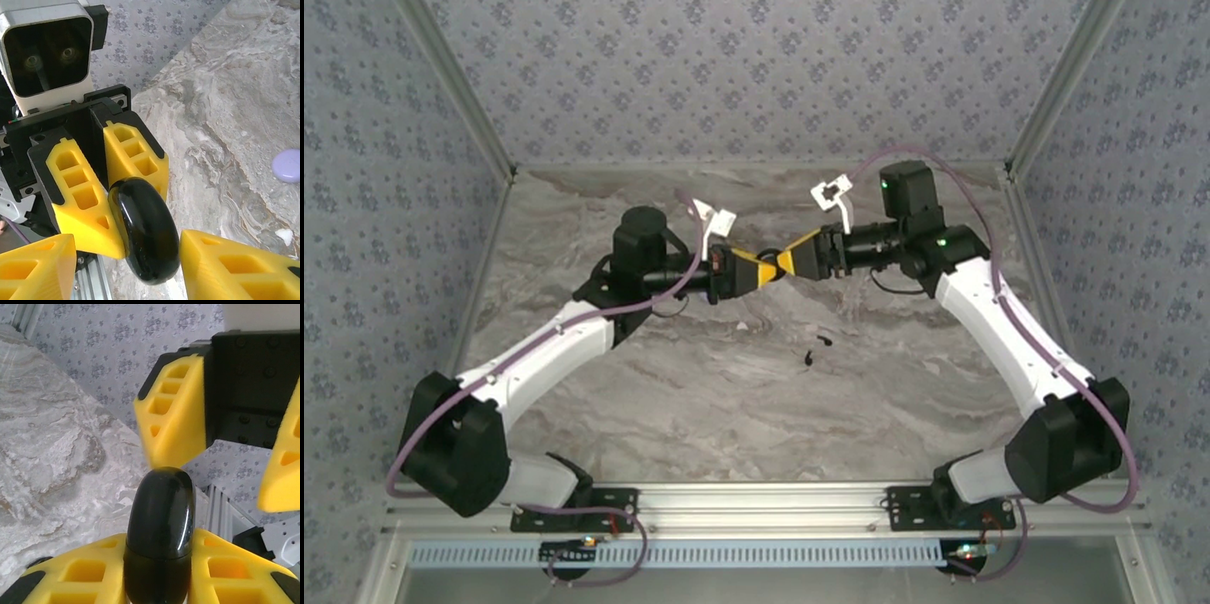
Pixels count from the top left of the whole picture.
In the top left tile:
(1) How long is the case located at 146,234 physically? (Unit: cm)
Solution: It measures roughly 4.5 centimetres.
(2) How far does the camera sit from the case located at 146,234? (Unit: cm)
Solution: 9.6 centimetres.
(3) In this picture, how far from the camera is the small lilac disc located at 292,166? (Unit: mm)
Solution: That's 330 millimetres.
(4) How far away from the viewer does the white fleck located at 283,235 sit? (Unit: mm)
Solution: Roughly 315 millimetres from the viewpoint.
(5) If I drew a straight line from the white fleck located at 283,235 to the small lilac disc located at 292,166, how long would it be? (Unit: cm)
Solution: Roughly 9.3 centimetres.
